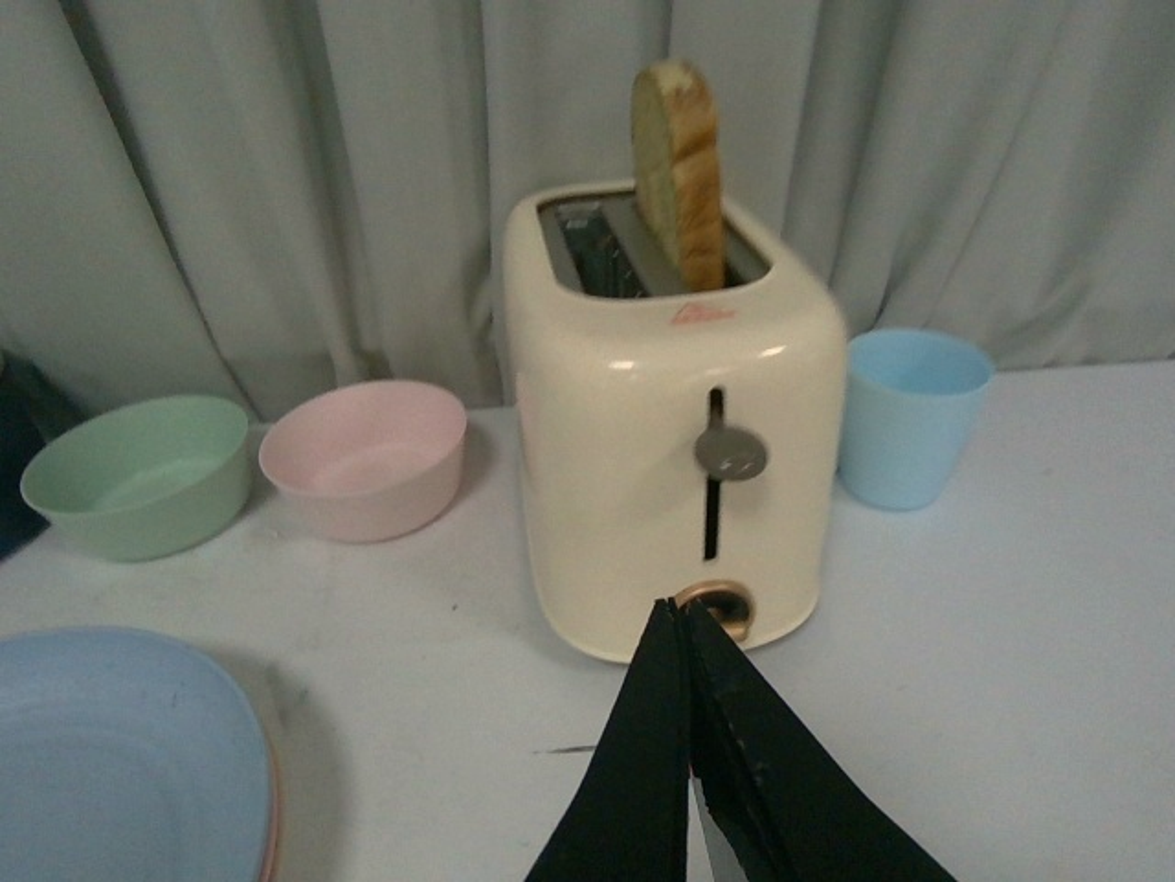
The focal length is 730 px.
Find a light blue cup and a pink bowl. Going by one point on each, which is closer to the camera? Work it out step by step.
Light blue cup: pixel (895, 436), depth ≈ 38.5 cm
Pink bowl: pixel (364, 460), depth ≈ 47.2 cm
Compare the depths: 38.5 < 47.2
Answer: light blue cup
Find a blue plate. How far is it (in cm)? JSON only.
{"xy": [136, 776], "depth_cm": 29.2}
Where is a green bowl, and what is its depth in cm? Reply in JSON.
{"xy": [149, 478], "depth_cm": 46.0}
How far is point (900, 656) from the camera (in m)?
0.34
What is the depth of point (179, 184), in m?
0.39
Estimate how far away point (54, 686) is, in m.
0.32
